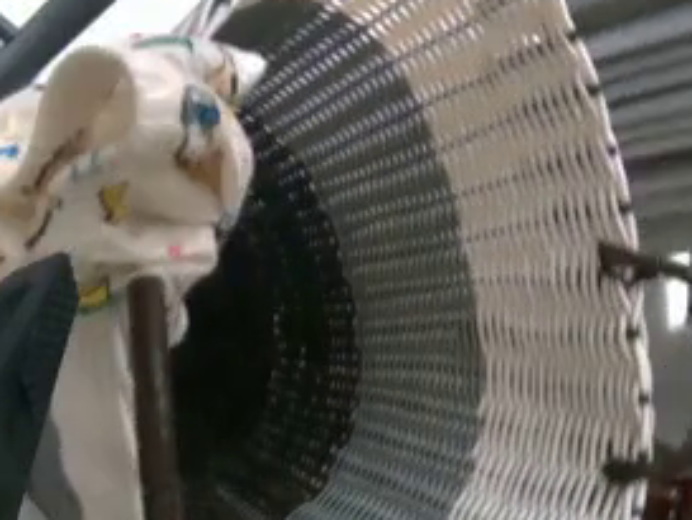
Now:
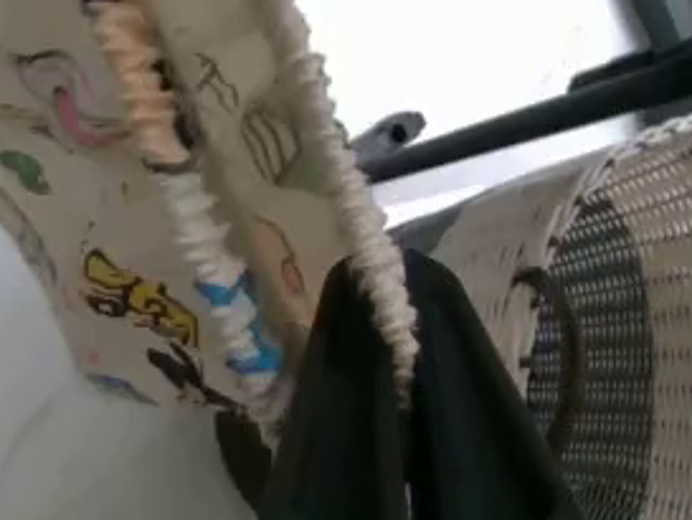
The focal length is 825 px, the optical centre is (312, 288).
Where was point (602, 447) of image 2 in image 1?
[418, 322]
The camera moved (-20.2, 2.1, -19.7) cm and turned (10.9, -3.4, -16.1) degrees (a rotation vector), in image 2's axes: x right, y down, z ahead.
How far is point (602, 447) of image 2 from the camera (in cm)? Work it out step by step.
Match in image 1: (418, 322)
Lens distortion: small
With the camera's turn undone = (418, 322) rotated by (-10.9, 3.4, 16.1) degrees = (435, 518)
Shift in x = 435 - 602 = -167 px
Pixels from centre = 435 - 312 = 123 px
Depth = (focal length * move right - pixels from centre * move ahead) / shift = (825 * (-20.2) - 123 * (-19.7)) / (-167) = (-16665 - (-2423.1)) / (-167) = -14241.9 / (-167) = 85.3 cm
